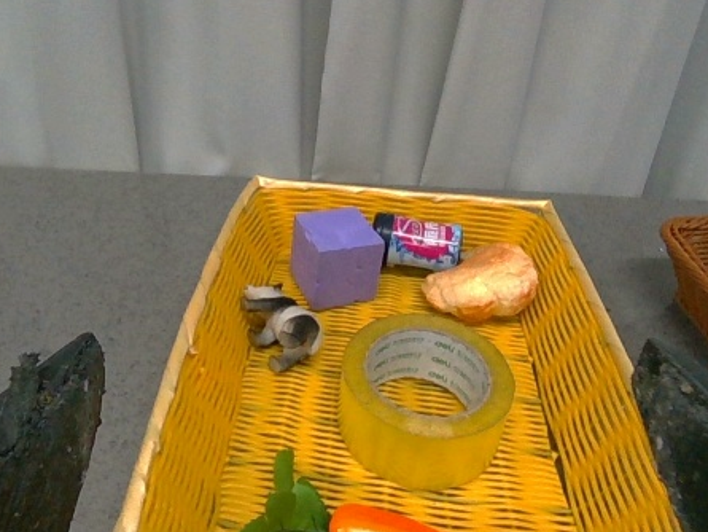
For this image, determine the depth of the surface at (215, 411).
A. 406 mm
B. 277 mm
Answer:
A. 406 mm
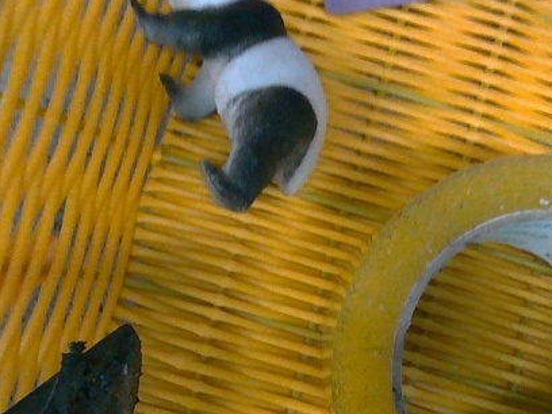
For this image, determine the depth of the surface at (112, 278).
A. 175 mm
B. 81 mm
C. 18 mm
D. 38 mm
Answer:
A. 175 mm
